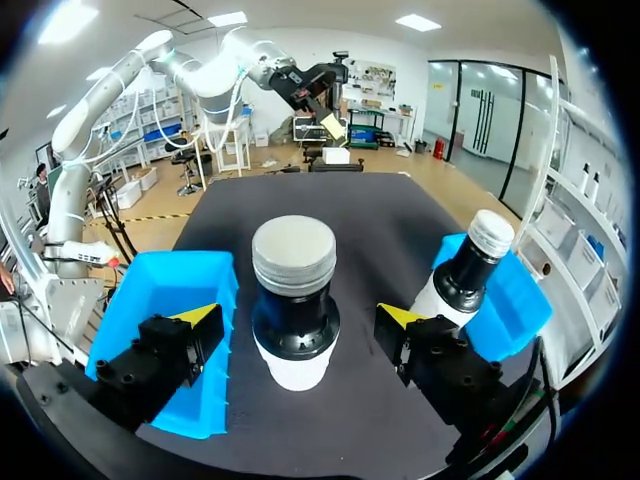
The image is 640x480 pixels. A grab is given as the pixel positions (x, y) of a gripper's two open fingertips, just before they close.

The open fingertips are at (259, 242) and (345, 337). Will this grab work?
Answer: Yes

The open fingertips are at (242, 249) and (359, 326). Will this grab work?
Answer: Yes

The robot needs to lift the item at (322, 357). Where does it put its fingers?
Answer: [[237, 295], [352, 289]]

